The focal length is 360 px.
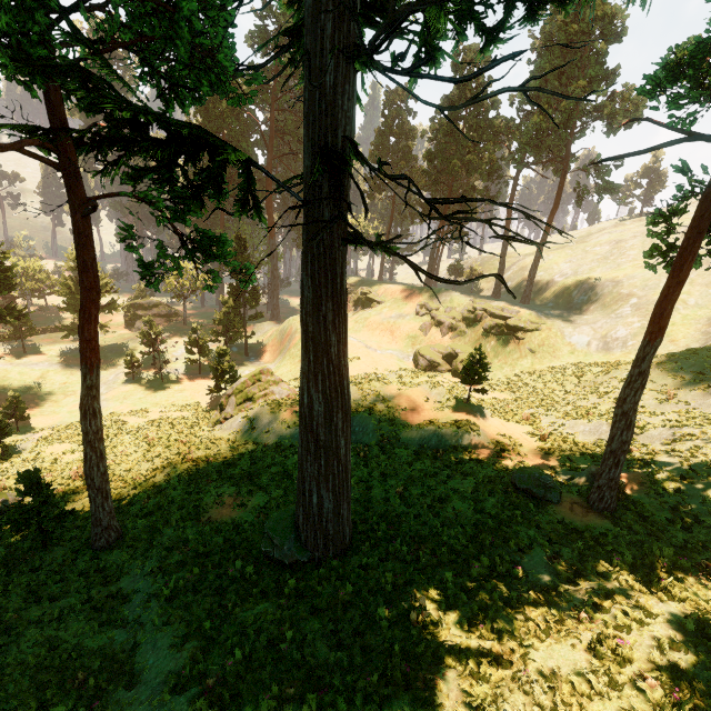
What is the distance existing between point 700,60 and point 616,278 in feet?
131

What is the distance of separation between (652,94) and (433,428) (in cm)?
1460

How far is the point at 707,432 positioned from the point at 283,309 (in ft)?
225

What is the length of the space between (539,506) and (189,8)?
56.8ft

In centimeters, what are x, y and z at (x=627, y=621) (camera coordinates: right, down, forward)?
(596, 584, 780)

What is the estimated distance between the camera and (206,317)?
65438mm

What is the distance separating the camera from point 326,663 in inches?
317

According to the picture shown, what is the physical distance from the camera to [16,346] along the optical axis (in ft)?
152

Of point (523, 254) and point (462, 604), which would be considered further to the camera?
point (523, 254)

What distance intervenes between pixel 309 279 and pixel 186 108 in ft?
26.3

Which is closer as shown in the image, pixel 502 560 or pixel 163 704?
pixel 163 704

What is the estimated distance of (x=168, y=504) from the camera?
16.1m

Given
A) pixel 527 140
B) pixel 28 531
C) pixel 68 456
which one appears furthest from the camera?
pixel 527 140

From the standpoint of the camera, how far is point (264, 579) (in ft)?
36.7

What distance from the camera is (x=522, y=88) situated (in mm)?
7551

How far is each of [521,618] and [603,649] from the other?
72.0 inches

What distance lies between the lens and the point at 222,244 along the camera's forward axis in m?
13.4

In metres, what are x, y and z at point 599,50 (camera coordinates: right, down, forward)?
(23.75, -29.70, 34.62)

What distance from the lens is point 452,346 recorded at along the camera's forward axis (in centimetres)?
4022

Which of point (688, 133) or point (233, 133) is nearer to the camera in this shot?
point (688, 133)

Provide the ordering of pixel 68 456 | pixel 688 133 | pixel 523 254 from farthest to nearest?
pixel 523 254 → pixel 68 456 → pixel 688 133

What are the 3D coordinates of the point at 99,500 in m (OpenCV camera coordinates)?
(-10.00, 5.66, 13.88)

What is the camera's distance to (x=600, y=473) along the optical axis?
12.5m
